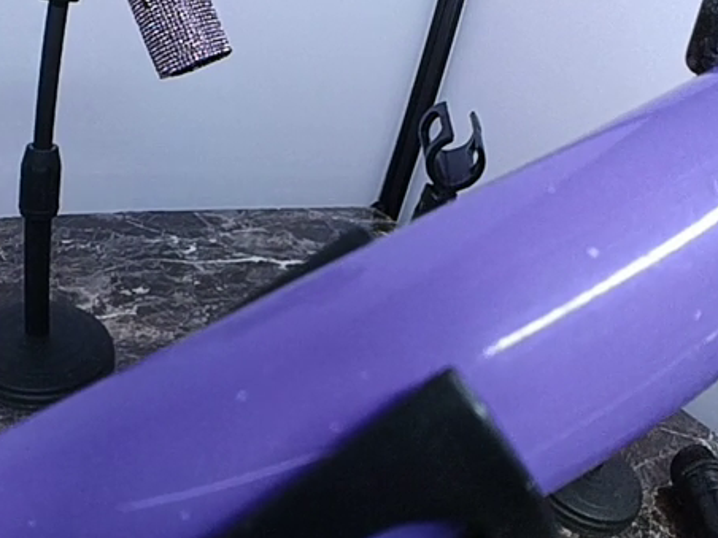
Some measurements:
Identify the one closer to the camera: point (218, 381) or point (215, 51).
point (218, 381)

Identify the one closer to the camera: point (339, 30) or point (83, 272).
point (83, 272)

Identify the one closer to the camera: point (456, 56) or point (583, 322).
point (583, 322)

